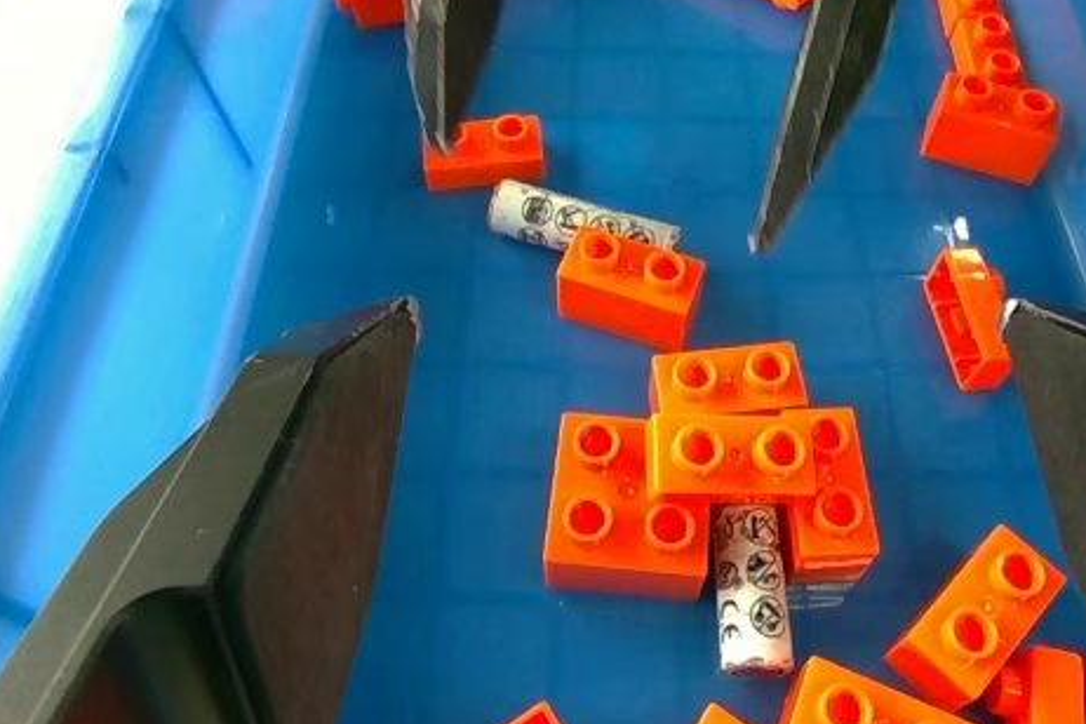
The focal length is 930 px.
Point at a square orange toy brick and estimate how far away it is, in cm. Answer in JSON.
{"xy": [626, 287], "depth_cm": 20.3}
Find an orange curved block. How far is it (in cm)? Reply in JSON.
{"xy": [981, 617], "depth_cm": 16.1}
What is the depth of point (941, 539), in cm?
19.0
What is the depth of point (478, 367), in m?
0.21
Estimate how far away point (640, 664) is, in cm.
17.5
